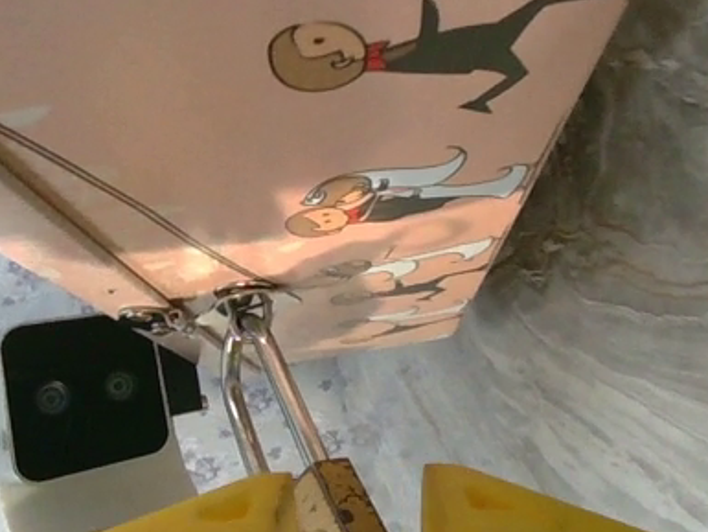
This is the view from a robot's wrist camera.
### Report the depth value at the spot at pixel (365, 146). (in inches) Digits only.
4.0

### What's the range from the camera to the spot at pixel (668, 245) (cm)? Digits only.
14.1

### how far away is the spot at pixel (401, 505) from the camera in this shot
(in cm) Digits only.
50.8

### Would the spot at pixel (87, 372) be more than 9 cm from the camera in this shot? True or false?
true

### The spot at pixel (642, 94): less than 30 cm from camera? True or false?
true

